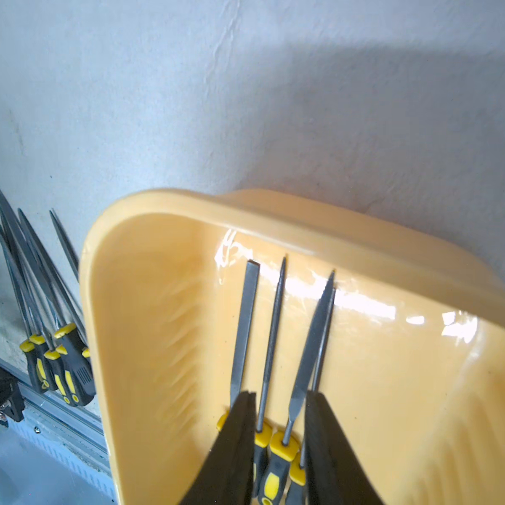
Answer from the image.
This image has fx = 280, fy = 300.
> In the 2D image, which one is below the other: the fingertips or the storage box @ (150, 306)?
the fingertips
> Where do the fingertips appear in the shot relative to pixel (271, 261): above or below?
below
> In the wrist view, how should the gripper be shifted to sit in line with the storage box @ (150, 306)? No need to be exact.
left: 61 millimetres, then up: 7 millimetres
